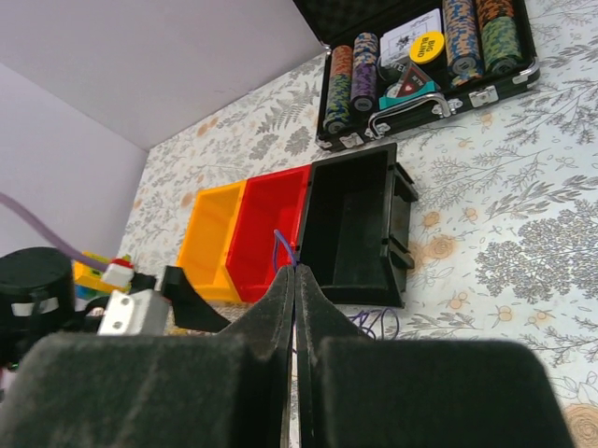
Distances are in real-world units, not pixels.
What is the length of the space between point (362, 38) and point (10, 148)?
77.4 centimetres

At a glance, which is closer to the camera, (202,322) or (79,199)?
(202,322)

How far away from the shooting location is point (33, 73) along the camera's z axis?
2.705 ft

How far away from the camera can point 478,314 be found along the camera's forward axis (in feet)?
1.201

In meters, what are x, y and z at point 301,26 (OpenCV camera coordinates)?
(0.004, -0.377, 0.682)

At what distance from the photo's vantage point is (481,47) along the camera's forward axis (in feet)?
1.535

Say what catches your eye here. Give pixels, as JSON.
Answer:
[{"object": "purple wire", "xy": [288, 247]}]

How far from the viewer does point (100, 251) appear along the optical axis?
3.022 ft

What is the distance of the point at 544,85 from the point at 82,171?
37.91 inches

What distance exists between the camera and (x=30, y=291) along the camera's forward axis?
28.3 centimetres

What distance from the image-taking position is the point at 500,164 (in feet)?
1.363

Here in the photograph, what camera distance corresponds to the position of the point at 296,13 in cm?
66.0

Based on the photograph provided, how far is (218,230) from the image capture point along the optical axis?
0.645 m

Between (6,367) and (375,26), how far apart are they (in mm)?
653

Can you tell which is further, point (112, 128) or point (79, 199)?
point (112, 128)

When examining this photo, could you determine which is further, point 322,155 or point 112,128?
point 112,128

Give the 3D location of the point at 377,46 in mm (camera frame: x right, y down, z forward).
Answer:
(124, -290, 582)

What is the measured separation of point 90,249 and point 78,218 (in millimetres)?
80
